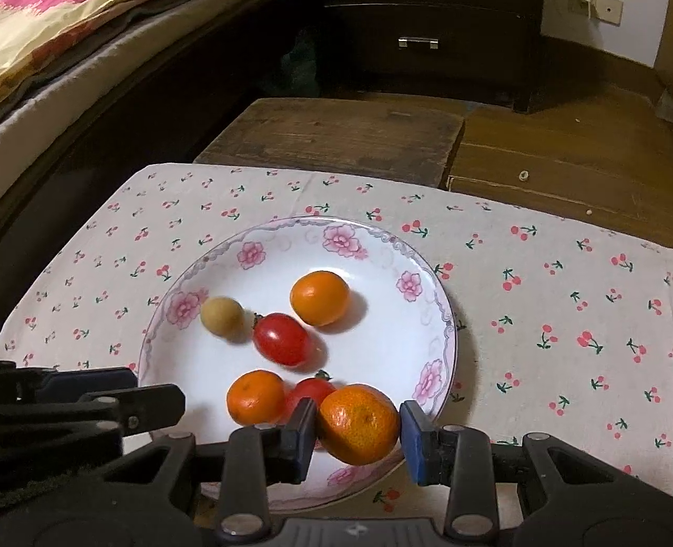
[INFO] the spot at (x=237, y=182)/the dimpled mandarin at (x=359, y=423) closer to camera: the dimpled mandarin at (x=359, y=423)
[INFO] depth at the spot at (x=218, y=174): 376 mm
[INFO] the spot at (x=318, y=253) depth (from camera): 269 mm
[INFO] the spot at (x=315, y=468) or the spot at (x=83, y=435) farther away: the spot at (x=315, y=468)
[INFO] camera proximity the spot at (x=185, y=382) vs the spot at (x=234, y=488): the spot at (x=234, y=488)
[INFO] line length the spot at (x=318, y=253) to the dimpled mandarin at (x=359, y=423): 156 mm
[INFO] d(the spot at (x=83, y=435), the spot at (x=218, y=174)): 330 mm
